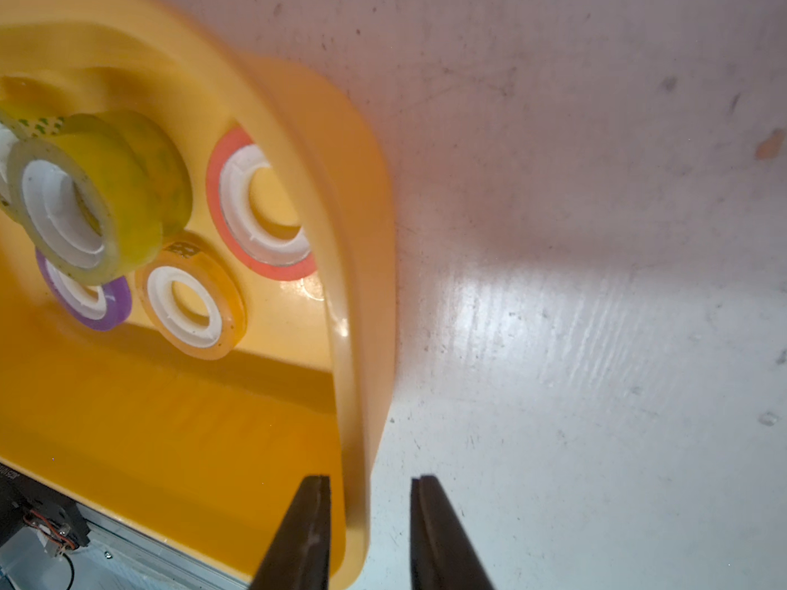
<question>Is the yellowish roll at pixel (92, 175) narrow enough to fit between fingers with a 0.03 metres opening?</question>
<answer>Nope</answer>
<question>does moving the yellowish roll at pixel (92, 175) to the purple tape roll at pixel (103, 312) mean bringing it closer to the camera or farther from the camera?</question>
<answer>Farther</answer>
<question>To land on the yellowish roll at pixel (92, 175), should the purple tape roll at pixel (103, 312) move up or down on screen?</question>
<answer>Up</answer>
